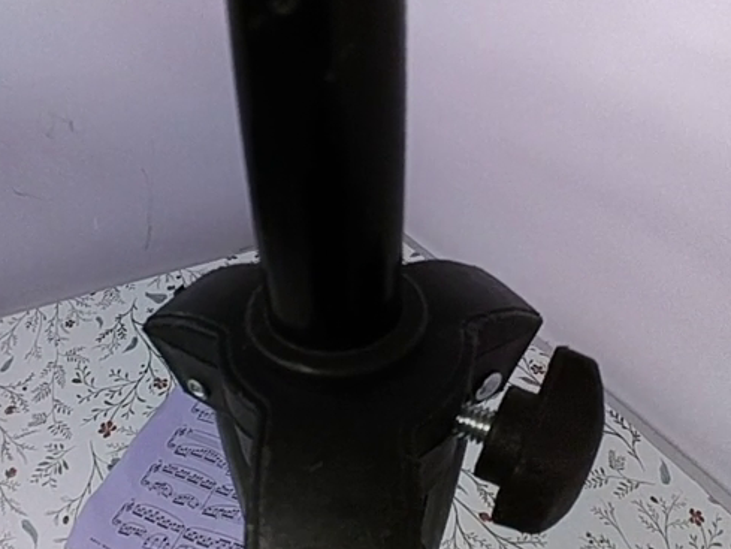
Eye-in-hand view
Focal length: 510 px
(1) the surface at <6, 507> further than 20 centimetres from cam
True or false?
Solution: true
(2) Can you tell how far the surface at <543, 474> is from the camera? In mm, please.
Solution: 78 millimetres
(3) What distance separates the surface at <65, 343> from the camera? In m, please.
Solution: 0.509 metres
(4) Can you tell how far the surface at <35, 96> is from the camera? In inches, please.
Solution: 19.5 inches
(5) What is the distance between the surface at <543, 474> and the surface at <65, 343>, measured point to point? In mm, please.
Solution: 572 millimetres
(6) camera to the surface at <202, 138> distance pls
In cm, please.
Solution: 65.5 centimetres
